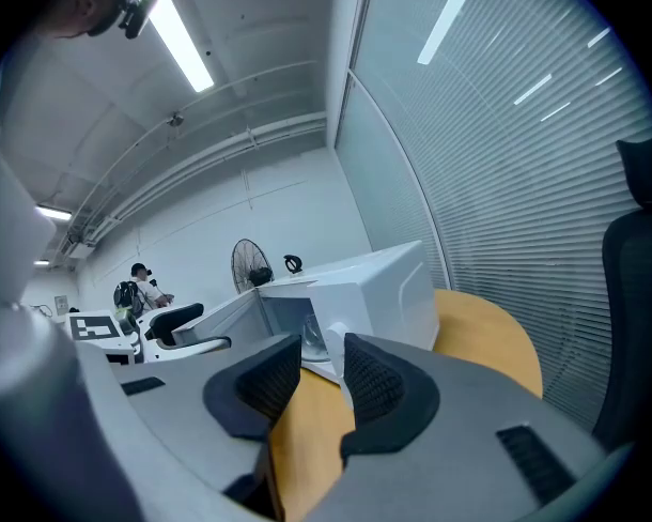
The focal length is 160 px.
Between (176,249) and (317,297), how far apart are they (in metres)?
2.950

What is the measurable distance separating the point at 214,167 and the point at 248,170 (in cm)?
65.2

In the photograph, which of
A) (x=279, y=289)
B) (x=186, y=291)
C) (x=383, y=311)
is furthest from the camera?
(x=186, y=291)

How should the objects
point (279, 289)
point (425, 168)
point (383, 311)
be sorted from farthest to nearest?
1. point (425, 168)
2. point (279, 289)
3. point (383, 311)

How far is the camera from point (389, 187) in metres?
1.114

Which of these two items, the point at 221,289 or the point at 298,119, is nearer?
the point at 298,119

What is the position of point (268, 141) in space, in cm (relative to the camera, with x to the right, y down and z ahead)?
(-74.7, -156.2, 173.9)

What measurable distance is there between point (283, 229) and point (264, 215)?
347mm

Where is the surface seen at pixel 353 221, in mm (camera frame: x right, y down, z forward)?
(353, -501, 2028)

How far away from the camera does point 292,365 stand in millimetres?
94

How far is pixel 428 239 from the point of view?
90.2cm

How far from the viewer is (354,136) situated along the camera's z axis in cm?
129.0

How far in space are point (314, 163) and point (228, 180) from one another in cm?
134.9

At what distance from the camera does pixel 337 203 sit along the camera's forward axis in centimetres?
206.4

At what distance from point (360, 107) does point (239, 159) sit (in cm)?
199.7

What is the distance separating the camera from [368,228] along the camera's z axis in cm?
179.1

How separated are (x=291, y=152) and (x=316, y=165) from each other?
46.9cm

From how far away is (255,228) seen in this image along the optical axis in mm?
2061

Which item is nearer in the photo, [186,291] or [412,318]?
[412,318]

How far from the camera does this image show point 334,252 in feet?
6.735

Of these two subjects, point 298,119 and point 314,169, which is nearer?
point 298,119

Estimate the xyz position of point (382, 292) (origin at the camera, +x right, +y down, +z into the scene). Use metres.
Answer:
(0.068, 0.038, 0.189)

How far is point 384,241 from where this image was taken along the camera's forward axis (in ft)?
4.961
